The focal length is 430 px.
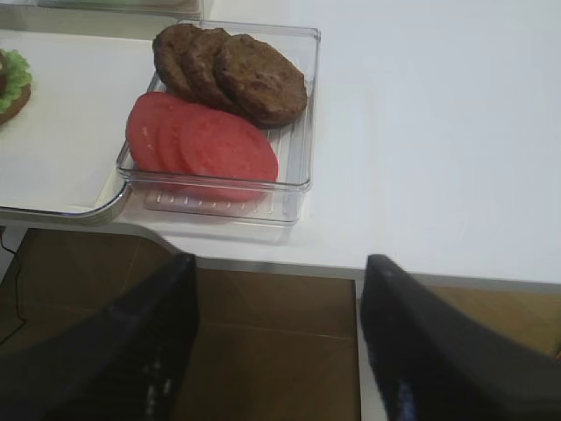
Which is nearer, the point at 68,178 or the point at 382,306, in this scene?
the point at 382,306

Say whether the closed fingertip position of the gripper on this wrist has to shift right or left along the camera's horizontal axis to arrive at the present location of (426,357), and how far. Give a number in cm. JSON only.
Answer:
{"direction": "right", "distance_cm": 2.6}

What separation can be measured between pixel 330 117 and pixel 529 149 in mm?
179

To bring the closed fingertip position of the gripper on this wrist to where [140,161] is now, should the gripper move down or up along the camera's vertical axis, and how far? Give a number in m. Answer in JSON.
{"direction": "up", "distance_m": 0.050}

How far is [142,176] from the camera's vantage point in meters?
0.297

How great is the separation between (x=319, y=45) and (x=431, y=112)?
13.3cm

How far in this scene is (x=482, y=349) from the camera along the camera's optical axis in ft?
0.232

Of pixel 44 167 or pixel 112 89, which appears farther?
pixel 112 89

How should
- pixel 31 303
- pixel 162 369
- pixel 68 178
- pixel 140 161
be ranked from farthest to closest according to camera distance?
pixel 31 303 > pixel 68 178 > pixel 140 161 > pixel 162 369

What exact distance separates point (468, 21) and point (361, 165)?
265 mm

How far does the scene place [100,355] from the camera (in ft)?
0.215

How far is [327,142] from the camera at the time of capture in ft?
1.247

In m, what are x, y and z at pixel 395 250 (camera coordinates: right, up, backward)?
(0.084, -0.040, -0.320)

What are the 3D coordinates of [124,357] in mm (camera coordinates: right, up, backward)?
(-25, -25, -69)

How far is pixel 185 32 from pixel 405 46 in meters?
0.238

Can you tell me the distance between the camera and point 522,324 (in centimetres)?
110.6

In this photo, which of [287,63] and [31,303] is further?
[31,303]

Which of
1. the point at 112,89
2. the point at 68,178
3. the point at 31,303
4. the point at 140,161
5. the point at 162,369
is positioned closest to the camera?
the point at 162,369

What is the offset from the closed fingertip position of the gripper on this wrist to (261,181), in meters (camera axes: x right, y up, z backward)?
(-0.014, 0.036, -0.172)

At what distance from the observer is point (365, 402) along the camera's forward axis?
96.2 cm

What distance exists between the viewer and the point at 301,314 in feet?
3.624

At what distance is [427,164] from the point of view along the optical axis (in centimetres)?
37.0

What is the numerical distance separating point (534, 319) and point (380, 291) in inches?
48.19

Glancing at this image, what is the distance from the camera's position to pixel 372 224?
0.333 m

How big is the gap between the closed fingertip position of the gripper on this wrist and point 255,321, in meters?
1.013

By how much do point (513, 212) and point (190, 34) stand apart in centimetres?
30.6

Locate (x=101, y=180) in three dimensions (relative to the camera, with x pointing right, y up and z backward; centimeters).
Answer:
(-14.7, 1.4, -34.8)
